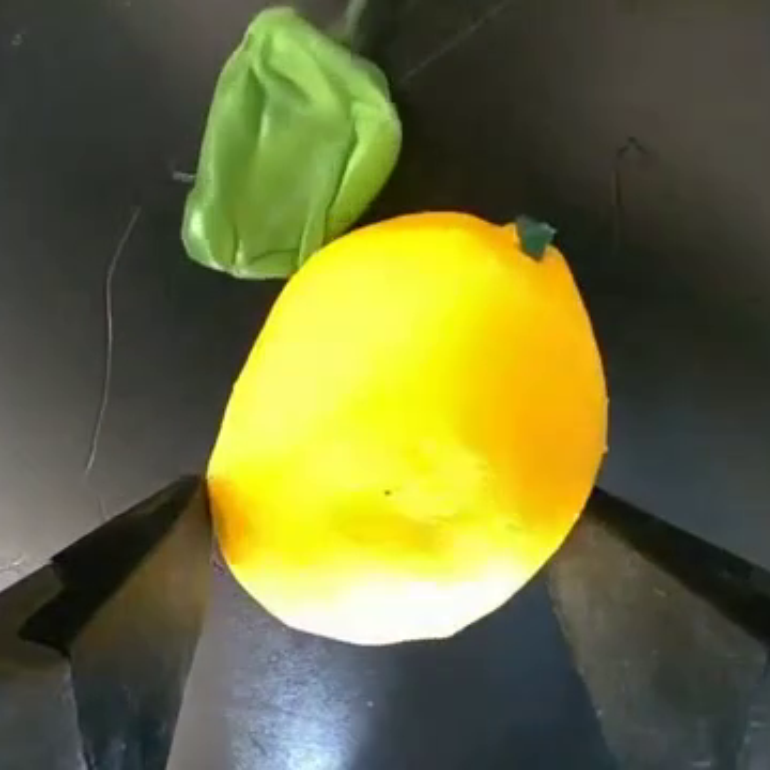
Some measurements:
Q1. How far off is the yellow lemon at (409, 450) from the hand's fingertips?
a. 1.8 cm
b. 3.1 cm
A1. b. 3.1 cm

